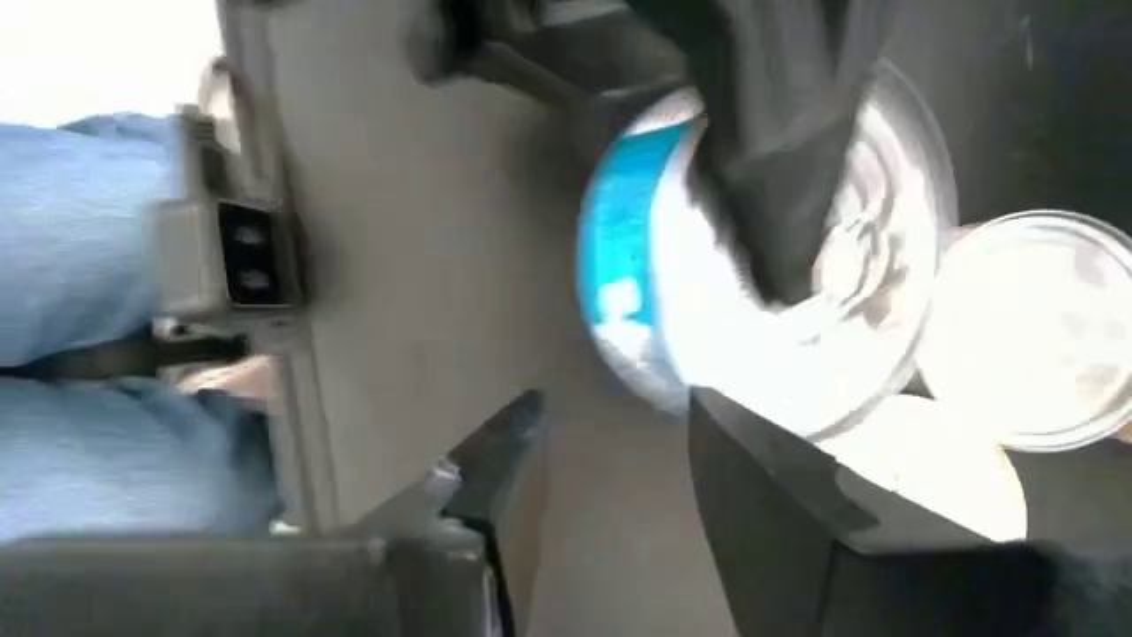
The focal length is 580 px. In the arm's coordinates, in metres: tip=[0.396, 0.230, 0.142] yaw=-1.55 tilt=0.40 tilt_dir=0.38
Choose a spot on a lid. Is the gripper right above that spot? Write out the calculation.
Lid: pixel (1023, 356)
Going straight down, the gripper lands at: (634, 363)
Offset right in the image: about 0.139 m
Offset up in the image: about 0.006 m
Image right, in the arm's axes = (cos(yaw), sin(yaw)) = (cos(-1.55), sin(-1.55)) = (0.021, -1.000)
Image up, in the arm's axes = (-sin(yaw), cos(yaw)) = (1.000, 0.021)
Move = offset right * image right + offset up * image up = 0.139 * (0.021, -1.000) + 0.006 * (1.000, 0.021) = (0.009, -0.139) m
Target = tip + move = (0.396, 0.230) + (0.009, -0.139) = (0.405, 0.091) m
Distance to move = sqrt(0.009^2 + (-0.139)^2) = 0.139 m
Lined up (within 0.02 m)? 0.139 >= 0.02, so no
